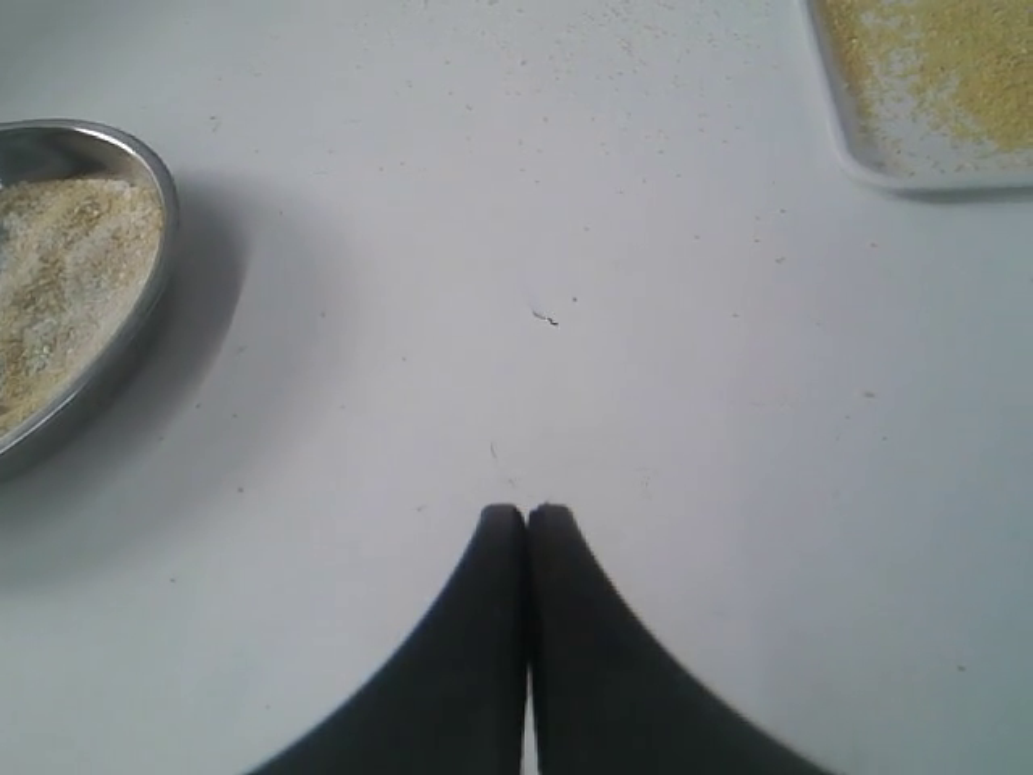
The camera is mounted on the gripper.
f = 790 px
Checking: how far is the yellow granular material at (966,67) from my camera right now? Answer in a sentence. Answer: From where the picture was taken, the yellow granular material at (966,67) is about 409 millimeters away.
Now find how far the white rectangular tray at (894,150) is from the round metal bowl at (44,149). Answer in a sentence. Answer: The white rectangular tray at (894,150) lies at a distance from the round metal bowl at (44,149) of about 443 millimeters.
